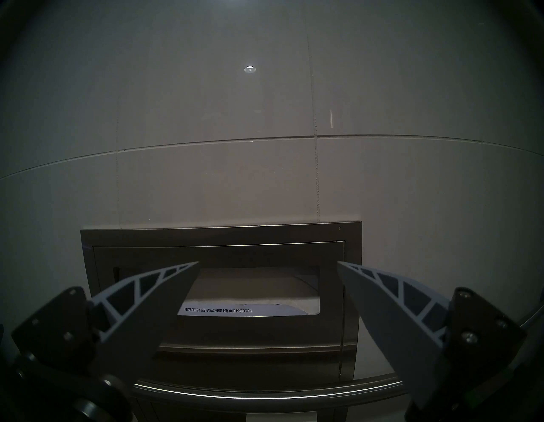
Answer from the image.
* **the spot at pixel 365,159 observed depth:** 29.9 centimetres
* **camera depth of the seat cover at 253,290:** 31.6 centimetres
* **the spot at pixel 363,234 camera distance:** 30.6 centimetres
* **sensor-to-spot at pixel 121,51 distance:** 29.2 centimetres
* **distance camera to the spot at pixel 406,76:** 28.7 centimetres
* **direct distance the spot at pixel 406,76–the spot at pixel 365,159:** 16.0 centimetres
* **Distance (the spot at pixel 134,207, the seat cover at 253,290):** 22.9 centimetres
